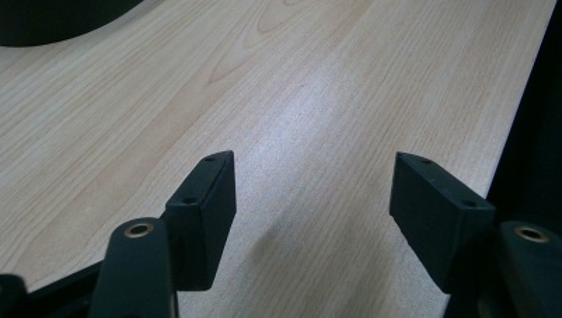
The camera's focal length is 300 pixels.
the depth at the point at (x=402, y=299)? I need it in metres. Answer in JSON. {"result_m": 0.104}
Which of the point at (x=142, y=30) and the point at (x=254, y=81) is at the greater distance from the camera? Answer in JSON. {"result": "point at (x=142, y=30)"}
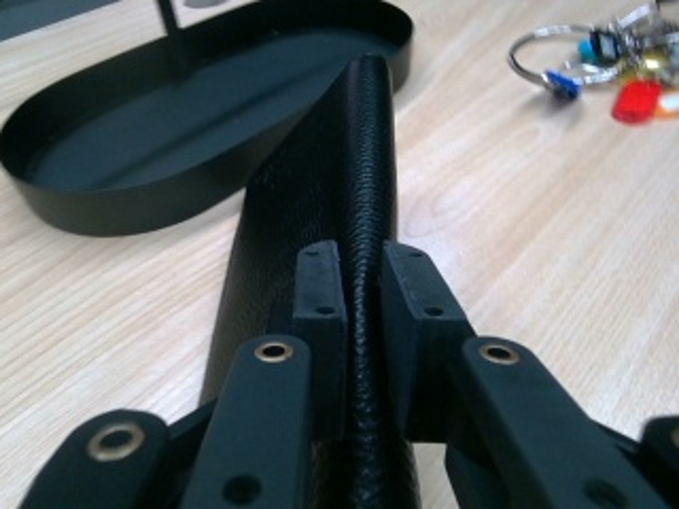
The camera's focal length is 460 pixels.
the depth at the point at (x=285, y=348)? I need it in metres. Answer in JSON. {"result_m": 0.073}
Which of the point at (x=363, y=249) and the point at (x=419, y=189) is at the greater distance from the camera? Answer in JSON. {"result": "point at (x=419, y=189)"}
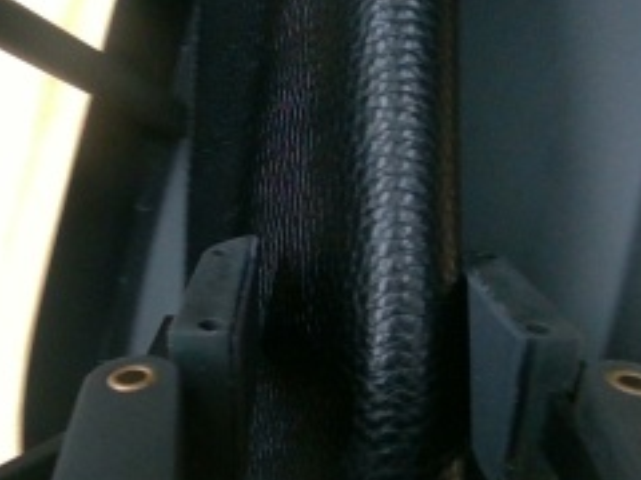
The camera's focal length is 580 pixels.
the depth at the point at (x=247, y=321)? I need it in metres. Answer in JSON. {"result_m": 0.084}
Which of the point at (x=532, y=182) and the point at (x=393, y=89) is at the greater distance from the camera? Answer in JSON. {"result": "point at (x=532, y=182)"}
